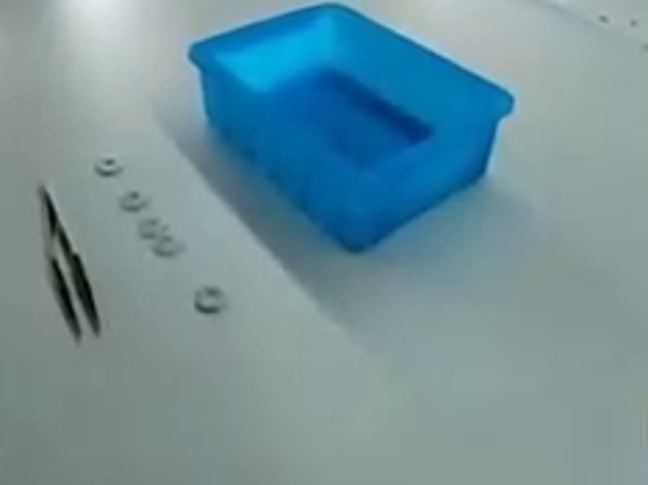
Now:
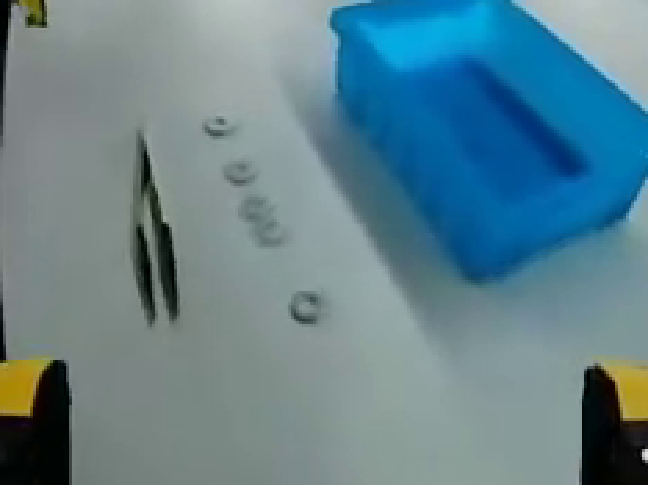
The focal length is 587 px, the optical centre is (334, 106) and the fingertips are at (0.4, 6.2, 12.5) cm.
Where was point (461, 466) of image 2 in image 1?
[369, 412]
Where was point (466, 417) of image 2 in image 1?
[366, 369]
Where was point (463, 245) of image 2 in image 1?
[339, 226]
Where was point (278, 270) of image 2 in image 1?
[179, 274]
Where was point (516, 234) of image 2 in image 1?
[381, 206]
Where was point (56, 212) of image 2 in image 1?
out of view
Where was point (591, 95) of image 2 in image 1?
[434, 76]
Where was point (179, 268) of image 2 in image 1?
[94, 289]
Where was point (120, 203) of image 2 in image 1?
[34, 245]
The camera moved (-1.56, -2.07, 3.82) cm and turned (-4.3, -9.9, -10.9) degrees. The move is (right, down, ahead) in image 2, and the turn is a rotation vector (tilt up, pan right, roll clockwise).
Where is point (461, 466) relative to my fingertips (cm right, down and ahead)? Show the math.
Match in image 1: (369, 412)
Lens distortion: too large to triangulate
Depth by eye ≈ 18.1 cm
Right of the camera ≈ 4.6 cm
Down from the camera ≈ 13.1 cm
From the fingertips = (right, down, depth) - fingertips = (4.6, 13.1, 18.1) - (0.4, 6.2, 12.5) = (4.2, 6.9, 5.6) cm
If I closed now, would that point be between the fingertips? no
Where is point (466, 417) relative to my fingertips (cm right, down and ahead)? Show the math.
Match in image 1: (366, 369)
Lens distortion: too large to triangulate
Depth by eye ≈ 19.8 cm
Right of the camera ≈ 5.1 cm
Down from the camera ≈ 11.9 cm
From the fingertips = (right, down, depth) - fingertips = (5.1, 11.9, 19.8) - (0.4, 6.2, 12.5) = (4.7, 5.7, 7.3) cm
If I closed now, would that point be between the fingertips? no
